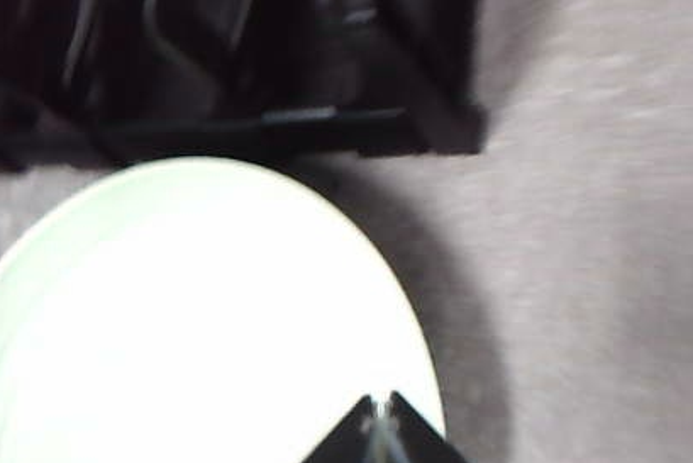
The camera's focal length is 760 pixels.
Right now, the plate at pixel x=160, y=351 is 153 millimetres from the gripper tips.
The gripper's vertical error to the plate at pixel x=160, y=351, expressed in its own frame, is 51 millimetres down.
